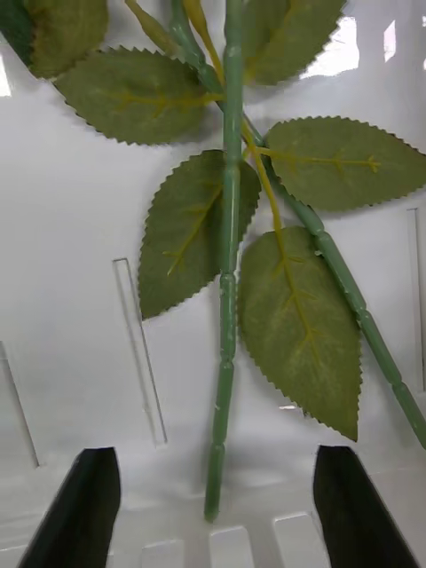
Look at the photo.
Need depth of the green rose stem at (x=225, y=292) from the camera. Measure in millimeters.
~119 mm.

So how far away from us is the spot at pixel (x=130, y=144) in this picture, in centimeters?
~11.4 cm.

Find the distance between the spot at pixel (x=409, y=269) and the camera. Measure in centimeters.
~12.9 cm.

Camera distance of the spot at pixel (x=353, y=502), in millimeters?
~85 mm.

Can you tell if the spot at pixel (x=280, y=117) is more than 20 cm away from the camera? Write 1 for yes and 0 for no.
0

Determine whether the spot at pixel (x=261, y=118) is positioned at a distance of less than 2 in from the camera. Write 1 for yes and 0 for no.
0

